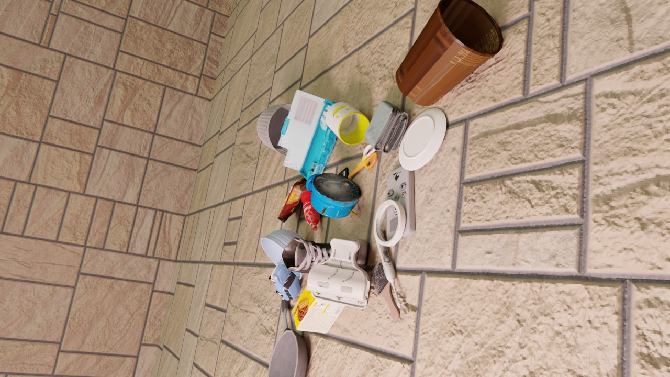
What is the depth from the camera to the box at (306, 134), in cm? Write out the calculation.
Opposite edges: (329, 100), (301, 175)
True size across the view ≈ 22.8 cm
Size in the image = √((329 − 301)² + (175 − 100)²) = 80 px
Focal length ≈ 480 px
Depth = focal length × true size / size in the image = 480 × 22.8 / 80 = 136.8 cm
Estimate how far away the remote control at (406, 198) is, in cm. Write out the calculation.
Opposite edges: (402, 167), (402, 236)
True size across the view ≈ 14.0 cm
Size in the image = 236 − 167 = 69 px
Depth = focal length × true size / size in the image = 480 × 14.0 / 69 = 97.4 cm
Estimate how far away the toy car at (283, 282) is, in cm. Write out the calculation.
Opposite edges: (272, 272), (299, 292)
True size across the view ≈ 8.8 cm
Size in the image = √((299 − 272)² + (292 − 272)²) = 34 px
Depth = focal length × true size / size in the image = 480 × 8.8 / 34 = 124.2 cm
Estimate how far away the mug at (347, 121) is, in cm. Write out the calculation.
Opposite edges: (326, 112), (365, 139)
True size across the view ≈ 11.7 cm
Size in the image = √((365 − 326)² + (139 − 112)²) = 47 px
Depth = focal length × true size / size in the image = 480 × 11.7 / 47 = 119.5 cm
